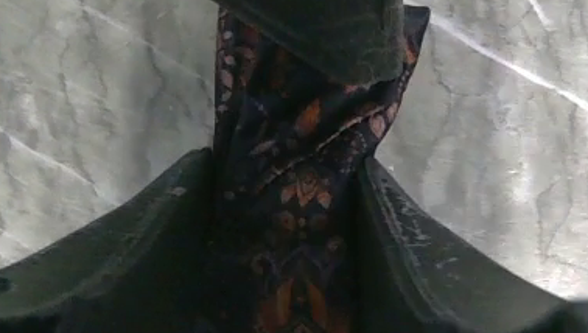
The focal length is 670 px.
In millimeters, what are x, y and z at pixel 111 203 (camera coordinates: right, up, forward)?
(-42, -8, 157)

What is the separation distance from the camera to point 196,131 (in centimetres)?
15.6

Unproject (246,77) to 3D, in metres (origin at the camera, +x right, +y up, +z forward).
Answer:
(-0.010, 0.018, 0.137)

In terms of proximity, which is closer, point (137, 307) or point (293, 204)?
point (137, 307)

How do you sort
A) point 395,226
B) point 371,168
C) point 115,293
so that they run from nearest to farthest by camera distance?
point 115,293 < point 395,226 < point 371,168

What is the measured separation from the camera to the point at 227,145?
13.7 centimetres

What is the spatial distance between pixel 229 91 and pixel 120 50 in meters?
0.034

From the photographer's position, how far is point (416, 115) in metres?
0.155

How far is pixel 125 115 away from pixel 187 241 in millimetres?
49

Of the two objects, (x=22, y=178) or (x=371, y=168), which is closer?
(x=371, y=168)

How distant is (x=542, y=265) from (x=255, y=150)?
7.3 centimetres

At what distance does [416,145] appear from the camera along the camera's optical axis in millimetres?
155

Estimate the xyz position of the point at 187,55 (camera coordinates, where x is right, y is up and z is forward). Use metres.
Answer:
(-0.025, 0.026, 0.155)

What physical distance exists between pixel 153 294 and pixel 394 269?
33 mm

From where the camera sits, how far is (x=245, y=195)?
13.5 cm

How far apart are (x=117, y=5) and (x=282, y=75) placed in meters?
0.047

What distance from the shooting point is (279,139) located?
135 millimetres

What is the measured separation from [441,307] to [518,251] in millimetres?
93

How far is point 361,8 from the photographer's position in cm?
10.9

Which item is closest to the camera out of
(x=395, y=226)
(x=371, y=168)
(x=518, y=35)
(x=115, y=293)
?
(x=115, y=293)

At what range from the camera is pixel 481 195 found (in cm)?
15.6

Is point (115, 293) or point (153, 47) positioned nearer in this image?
point (115, 293)

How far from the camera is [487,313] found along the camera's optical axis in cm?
7.0
